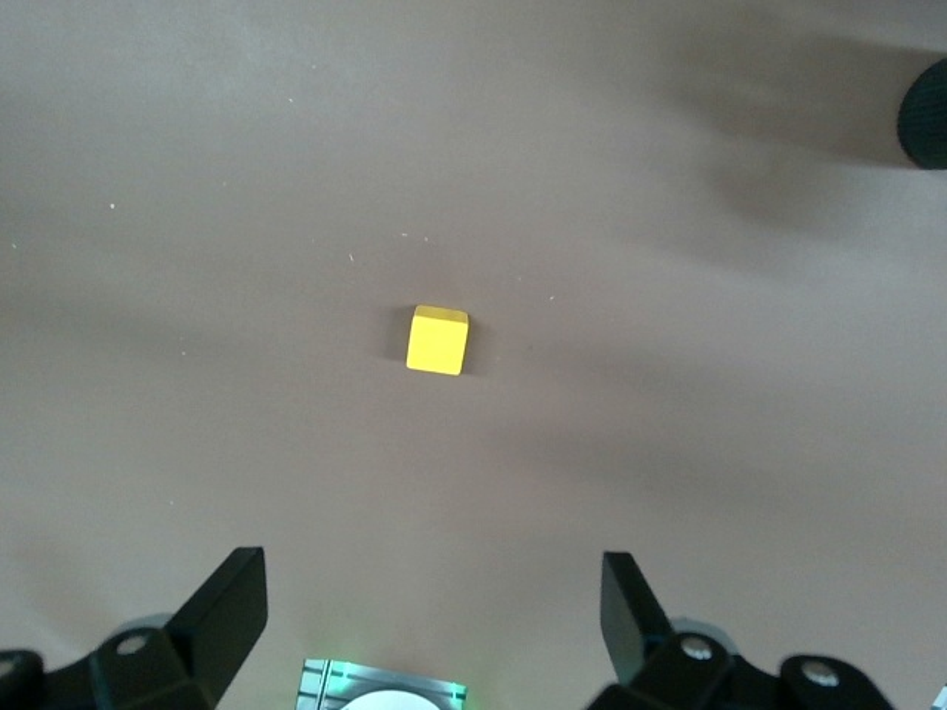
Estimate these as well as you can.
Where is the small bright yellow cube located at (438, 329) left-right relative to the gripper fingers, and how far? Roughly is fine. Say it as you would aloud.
Left by two centimetres
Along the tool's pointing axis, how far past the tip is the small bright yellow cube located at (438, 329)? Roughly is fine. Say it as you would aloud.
Thirty-five centimetres
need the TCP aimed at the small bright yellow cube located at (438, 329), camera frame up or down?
Up
